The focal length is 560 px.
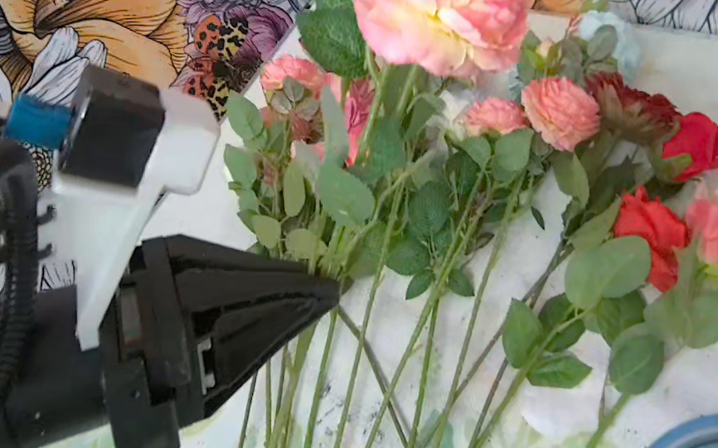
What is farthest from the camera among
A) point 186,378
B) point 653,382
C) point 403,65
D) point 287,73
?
point 287,73

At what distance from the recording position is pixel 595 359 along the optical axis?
43.4 centimetres

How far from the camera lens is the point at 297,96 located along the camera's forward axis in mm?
624

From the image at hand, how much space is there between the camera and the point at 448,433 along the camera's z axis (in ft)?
1.525

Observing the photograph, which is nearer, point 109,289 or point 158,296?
point 109,289

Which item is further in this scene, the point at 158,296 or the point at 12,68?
the point at 12,68

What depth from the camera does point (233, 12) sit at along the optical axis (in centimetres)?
82.1

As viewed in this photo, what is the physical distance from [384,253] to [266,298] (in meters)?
0.291

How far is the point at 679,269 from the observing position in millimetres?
384

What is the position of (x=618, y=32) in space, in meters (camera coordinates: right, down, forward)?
(0.253, -0.173, 0.491)

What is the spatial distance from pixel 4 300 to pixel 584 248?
14.75 inches

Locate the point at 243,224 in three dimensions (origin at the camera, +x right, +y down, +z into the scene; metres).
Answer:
(-0.125, -0.004, 0.675)

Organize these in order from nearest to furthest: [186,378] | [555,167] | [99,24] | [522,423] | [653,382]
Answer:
1. [186,378]
2. [653,382]
3. [522,423]
4. [555,167]
5. [99,24]

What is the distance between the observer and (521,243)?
0.508m

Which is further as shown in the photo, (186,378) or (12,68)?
(12,68)

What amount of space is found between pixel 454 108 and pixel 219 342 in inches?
14.04

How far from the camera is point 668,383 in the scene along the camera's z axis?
15.76 inches

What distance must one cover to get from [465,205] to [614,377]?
18.9 cm

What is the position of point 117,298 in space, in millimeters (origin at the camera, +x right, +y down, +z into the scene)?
(-91, 25, 243)

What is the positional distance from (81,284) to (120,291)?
0.019 m

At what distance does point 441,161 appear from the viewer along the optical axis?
55.8 centimetres

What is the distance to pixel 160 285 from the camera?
253 millimetres

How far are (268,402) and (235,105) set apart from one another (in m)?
0.288
